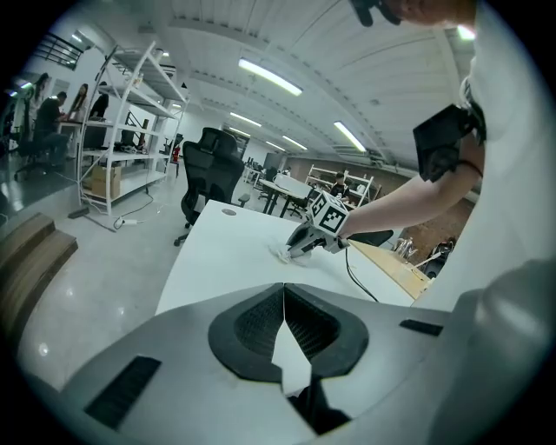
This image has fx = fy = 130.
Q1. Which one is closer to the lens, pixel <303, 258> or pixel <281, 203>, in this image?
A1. pixel <303, 258>

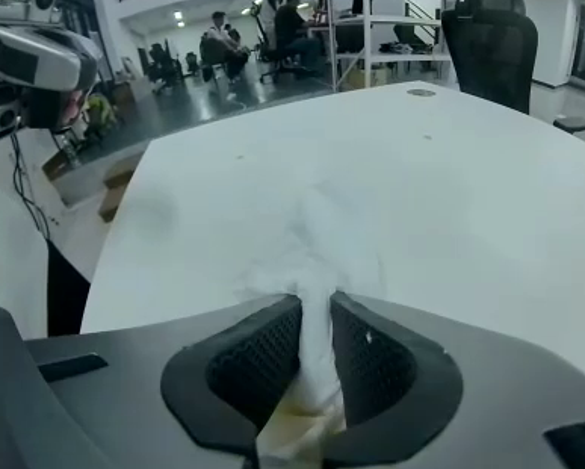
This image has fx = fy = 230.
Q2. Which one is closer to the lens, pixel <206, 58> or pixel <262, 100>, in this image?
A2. pixel <262, 100>

